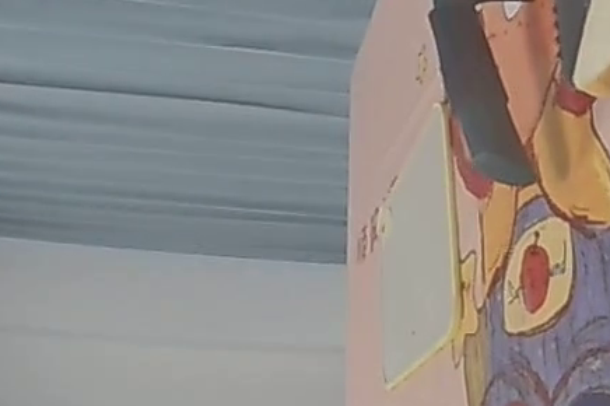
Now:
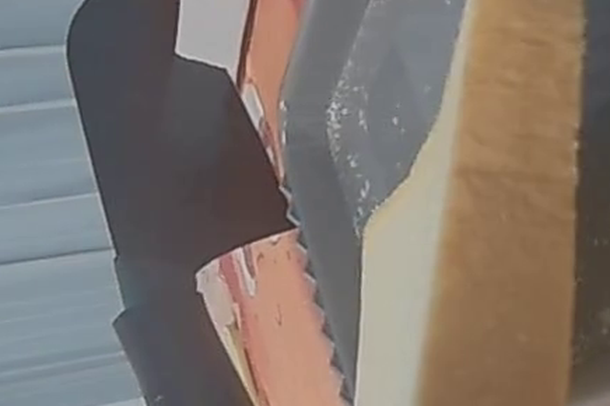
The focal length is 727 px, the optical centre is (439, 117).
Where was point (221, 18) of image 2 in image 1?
out of view
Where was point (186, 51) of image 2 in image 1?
out of view
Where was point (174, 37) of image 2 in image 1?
out of view
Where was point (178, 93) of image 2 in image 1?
out of view
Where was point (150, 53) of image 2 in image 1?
out of view
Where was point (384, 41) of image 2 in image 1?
out of view
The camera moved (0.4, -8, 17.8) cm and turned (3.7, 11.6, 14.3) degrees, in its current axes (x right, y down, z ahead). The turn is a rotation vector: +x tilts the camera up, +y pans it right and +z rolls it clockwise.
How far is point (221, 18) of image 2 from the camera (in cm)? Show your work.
In image 1: out of view, so can't triangulate
Depth ≈ 27.9 cm
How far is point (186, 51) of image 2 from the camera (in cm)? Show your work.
In image 1: out of view, so can't triangulate
Depth ≈ 29.2 cm
